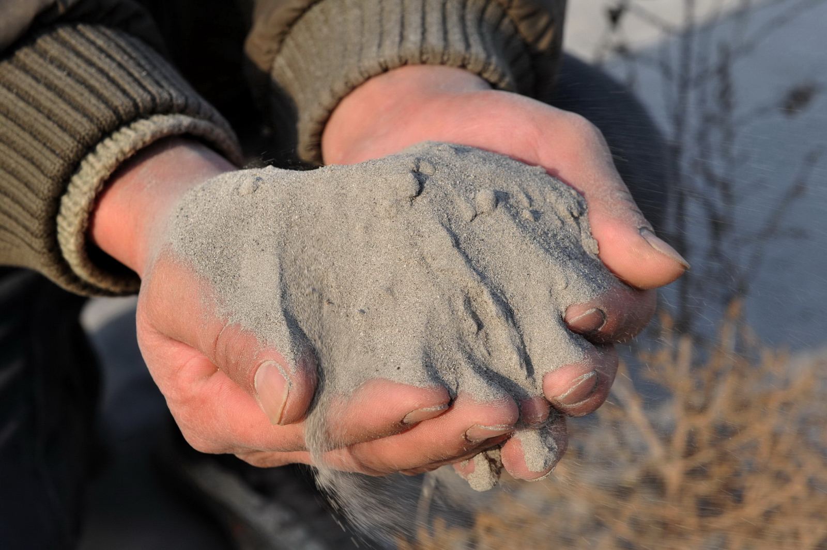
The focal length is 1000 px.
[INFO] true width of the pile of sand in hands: 16.0 cm
